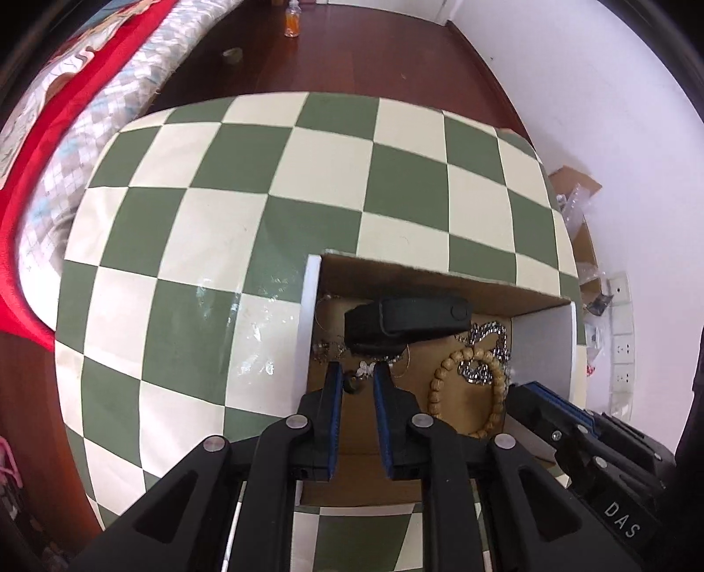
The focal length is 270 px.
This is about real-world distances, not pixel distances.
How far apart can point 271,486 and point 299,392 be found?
54mm

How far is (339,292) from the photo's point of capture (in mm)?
172

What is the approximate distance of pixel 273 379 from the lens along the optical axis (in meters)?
0.165

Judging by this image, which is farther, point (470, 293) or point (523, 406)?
point (470, 293)

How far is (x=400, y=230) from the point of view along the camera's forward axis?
20.0 cm

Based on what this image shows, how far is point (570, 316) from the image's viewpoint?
0.457 ft

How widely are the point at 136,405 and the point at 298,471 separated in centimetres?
16.7

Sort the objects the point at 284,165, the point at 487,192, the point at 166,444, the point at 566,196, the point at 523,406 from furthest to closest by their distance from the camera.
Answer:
the point at 566,196 → the point at 487,192 → the point at 284,165 → the point at 166,444 → the point at 523,406

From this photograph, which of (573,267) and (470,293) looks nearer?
(470,293)

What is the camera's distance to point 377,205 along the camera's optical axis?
0.658 feet

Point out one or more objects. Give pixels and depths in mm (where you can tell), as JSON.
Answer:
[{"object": "black pouch", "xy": [407, 319], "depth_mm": 135}, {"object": "wooden bead bracelet", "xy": [478, 392]}]

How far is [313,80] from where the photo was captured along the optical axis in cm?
74.4

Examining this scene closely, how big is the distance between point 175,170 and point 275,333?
0.552ft

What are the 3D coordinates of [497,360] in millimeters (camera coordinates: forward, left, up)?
(188, -113, -49)

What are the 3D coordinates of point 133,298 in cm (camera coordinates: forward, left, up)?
(15.4, 16.6, 0.0)

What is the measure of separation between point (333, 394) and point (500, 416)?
16.9 cm

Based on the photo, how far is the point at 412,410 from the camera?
88mm

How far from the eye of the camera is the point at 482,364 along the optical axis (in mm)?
190
